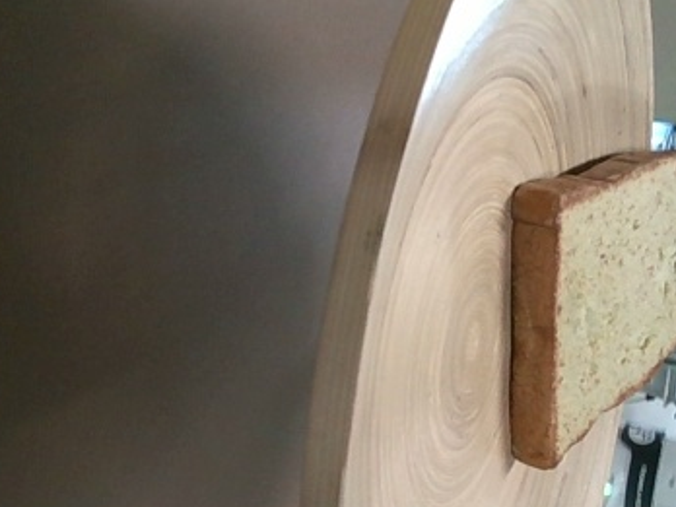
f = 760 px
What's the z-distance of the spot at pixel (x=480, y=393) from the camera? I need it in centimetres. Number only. 25.2
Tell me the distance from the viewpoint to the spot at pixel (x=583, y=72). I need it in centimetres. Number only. 26.3
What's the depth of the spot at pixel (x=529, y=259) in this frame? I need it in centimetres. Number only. 25.4
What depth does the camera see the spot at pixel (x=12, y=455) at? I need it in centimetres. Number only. 24.5
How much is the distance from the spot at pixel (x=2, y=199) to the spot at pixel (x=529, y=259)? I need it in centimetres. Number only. 16.8
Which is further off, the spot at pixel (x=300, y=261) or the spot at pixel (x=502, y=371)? spot at pixel (x=300, y=261)
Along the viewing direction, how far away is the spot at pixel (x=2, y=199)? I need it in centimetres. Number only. 23.2
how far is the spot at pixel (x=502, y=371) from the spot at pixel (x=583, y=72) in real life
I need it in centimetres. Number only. 10.9
